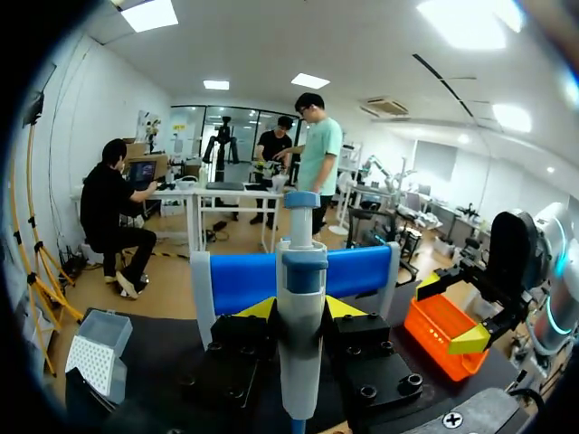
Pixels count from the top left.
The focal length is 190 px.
<question>Let me know the depth of pixel (200, 124). Roughly is fine.</question>
<answer>4.4 m, roughly.</answer>
<question>What's the z-distance of pixel (263, 87) from the camera? Roughly is fine.</question>
<answer>Somewhere near 3.5 m.</answer>
<question>Depth of pixel (219, 297) from the viewer? Roughly is fine.</question>
<answer>About 0.2 m from the camera.</answer>
<question>Say the depth of pixel (192, 199). Roughly is fine.</question>
<answer>Roughly 1.4 m.</answer>
<question>How far from the camera would you say pixel (222, 155) is? Roughly is fine.</question>
<answer>It's about 2.6 m away.</answer>
<question>Estimate how far from the lens pixel (180, 223) is. Roughly is fine.</question>
<answer>2.4 m or so.</answer>
<question>For this photo, is pixel (168, 136) or the blue-barred stand at pixel (362, 269) closer to the camera?</question>
<answer>That's the blue-barred stand at pixel (362, 269).</answer>
